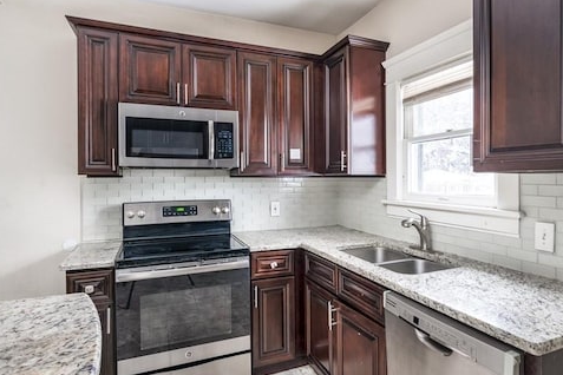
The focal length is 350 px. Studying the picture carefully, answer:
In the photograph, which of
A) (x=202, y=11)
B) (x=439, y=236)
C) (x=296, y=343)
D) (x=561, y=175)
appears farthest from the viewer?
(x=202, y=11)

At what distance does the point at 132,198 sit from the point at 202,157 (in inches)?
26.1

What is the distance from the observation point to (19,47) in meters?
2.52

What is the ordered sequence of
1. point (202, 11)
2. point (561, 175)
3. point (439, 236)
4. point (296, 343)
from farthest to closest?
1. point (202, 11)
2. point (296, 343)
3. point (439, 236)
4. point (561, 175)

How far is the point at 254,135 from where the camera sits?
268 cm

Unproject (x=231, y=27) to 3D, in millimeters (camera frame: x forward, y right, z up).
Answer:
(3022, -408, 1357)

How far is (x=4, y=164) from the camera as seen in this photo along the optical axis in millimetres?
2497

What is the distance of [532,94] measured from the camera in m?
1.20

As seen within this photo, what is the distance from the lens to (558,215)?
4.65 feet

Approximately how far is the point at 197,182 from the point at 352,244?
133 centimetres

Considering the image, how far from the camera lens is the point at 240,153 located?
263cm

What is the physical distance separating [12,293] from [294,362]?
2001 mm

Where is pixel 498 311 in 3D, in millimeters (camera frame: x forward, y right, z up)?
(1124, 739, -423)

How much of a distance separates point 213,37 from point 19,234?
2038mm

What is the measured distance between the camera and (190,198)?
2838mm

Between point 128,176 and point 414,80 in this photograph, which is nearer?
point 414,80

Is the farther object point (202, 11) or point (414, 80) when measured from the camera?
point (202, 11)

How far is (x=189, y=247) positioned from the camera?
2422mm

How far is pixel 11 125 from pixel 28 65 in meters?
0.43

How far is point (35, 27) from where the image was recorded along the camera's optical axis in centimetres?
256

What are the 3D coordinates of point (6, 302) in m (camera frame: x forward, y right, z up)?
(1.19, -0.88, -0.37)

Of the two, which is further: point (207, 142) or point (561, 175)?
point (207, 142)

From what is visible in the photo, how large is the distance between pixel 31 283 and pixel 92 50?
1644 millimetres
